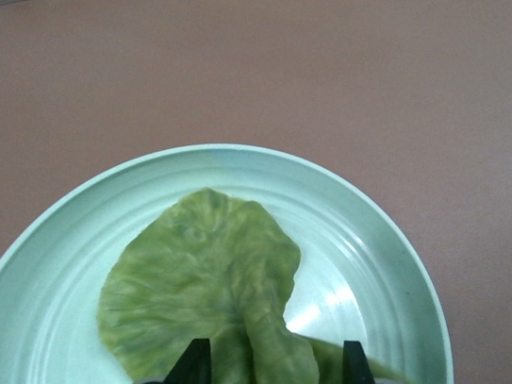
Prompt: If the plate near (390, 256) is the target, which direction of camera turn would worsen the aim, right or left?
A) right
B) left
Response: B) left

Prompt: If you stood behind the camera looking the way it points, which hand would be on the side of the plate near (390, 256): left or right?
A) left
B) right
Response: B) right

